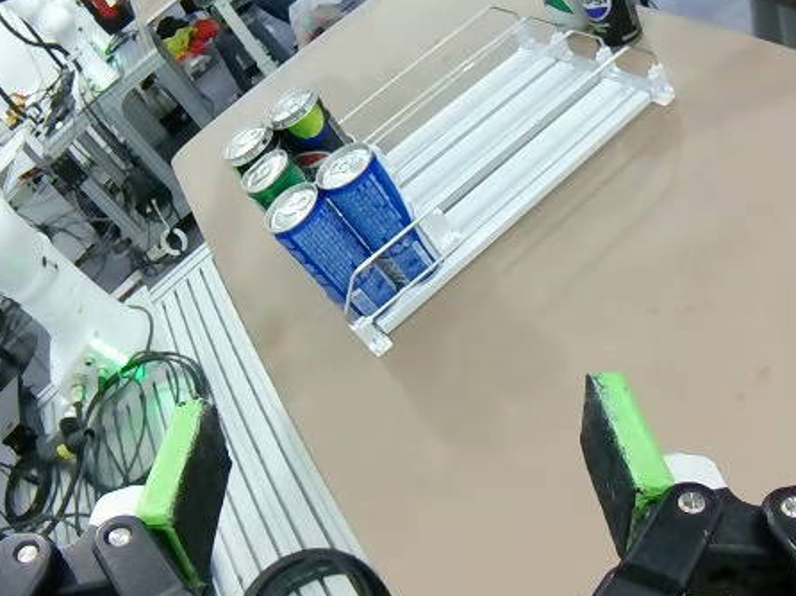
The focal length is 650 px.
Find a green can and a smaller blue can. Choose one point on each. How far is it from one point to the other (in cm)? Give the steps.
Green can: at (275, 172), depth ≈ 55.6 cm
Smaller blue can: at (302, 220), depth ≈ 49.1 cm
Difference in the image plane ≈ 5.8 cm
Depth difference = 55.6 - 49.1 = 6.5 cm
Straight-line distance = sqrt(difference in the image plane^2 + depth difference^2) = sqrt(5.8^2 + 6.5^2) = 8.7 cm
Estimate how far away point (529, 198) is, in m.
0.588
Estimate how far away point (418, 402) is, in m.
0.504
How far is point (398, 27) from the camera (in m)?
0.987
